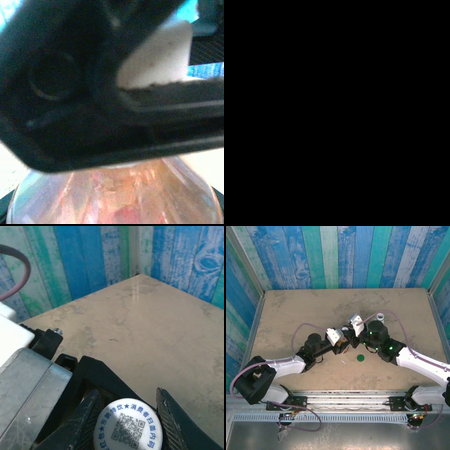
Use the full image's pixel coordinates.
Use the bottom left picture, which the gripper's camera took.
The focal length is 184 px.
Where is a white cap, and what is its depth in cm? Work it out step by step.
Position in the image: (127, 432)
Opposite edges: (96, 424), (160, 424)
Apparent size = 160 - 96 = 64 px
Real size ≈ 2.7 cm
Depth = focal length * real size / apparent size = 184 * 2.7 / 64 = 7.8 cm
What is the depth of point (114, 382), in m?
0.14
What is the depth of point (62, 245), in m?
0.58
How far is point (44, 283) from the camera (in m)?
0.61
